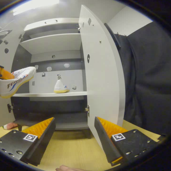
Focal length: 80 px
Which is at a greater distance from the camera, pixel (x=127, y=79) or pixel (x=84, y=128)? pixel (x=127, y=79)
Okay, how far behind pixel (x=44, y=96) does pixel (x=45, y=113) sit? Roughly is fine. 18 centimetres
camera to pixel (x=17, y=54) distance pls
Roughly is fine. 34 centimetres
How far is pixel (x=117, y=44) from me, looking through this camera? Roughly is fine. 91 centimetres
